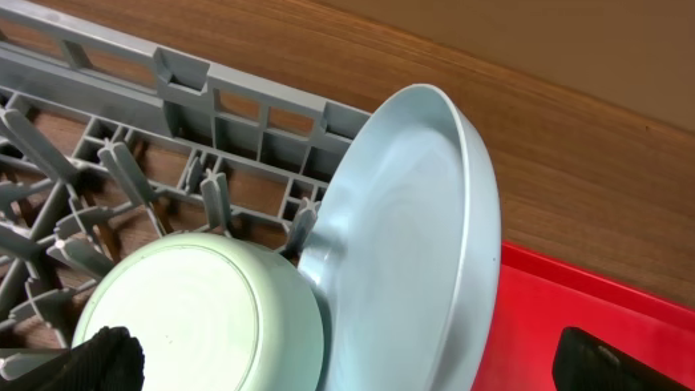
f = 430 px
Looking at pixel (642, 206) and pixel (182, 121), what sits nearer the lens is pixel (182, 121).
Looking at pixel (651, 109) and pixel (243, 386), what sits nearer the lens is pixel (243, 386).
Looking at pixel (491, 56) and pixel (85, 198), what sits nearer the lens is pixel (85, 198).
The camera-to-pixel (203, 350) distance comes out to 0.18 m.
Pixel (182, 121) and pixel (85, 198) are 0.08 m apart.
